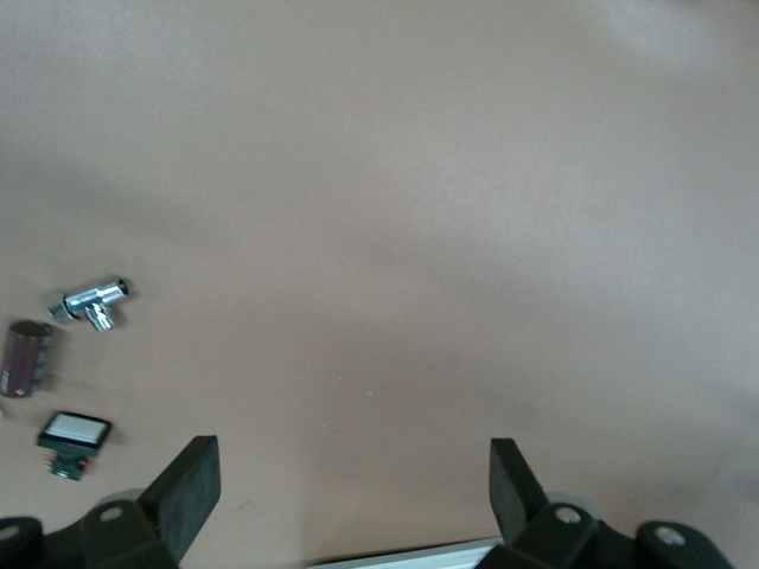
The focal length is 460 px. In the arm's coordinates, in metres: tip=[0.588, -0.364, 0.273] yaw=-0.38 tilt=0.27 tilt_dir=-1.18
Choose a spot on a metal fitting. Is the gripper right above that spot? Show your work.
Metal fitting: pixel (93, 302)
Where the gripper would land: (315, 276)
Error right in the image ≈ -0.186 m
Error up in the image ≈ -0.007 m
Image right, in the arm's axes = (cos(yaw), sin(yaw)) = (cos(-0.38), sin(-0.38)) = (0.929, -0.371)
Image up, in the arm's axes = (-sin(yaw), cos(yaw)) = (0.371, 0.929)
Move = error right × image right + error up × image up = -0.186 × (0.929, -0.371) + (-0.007) × (0.371, 0.929) = (-0.175, 0.063) m
New position = tip + move = (0.588, -0.364) + (-0.175, 0.063) = (0.413, -0.301) m
Length of the move = √((-0.175)² + 0.063²) = 0.186 m
Lined up (within 0.02 m)? 0.186 ≥ 0.02, so no
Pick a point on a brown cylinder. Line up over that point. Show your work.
Brown cylinder: pixel (27, 356)
Where the gripper would land: (315, 276)
Error right in the image ≈ -0.242 m
Error up in the image ≈ -0.048 m
Image right, in the arm's axes = (cos(yaw), sin(yaw)) = (cos(-0.38), sin(-0.38)) = (0.929, -0.371)
Image up, in the arm's axes = (-sin(yaw), cos(yaw)) = (0.371, 0.929)
Move = error right × image right + error up × image up = -0.242 × (0.929, -0.371) + (-0.048) × (0.371, 0.929) = (-0.243, 0.045) m
New position = tip + move = (0.588, -0.364) + (-0.243, 0.045) = (0.345, -0.319) m
Length of the move = √((-0.243)² + 0.045²) = 0.247 m
Already lined up (within 0.02 m)? 0.247 ≥ 0.02, so no
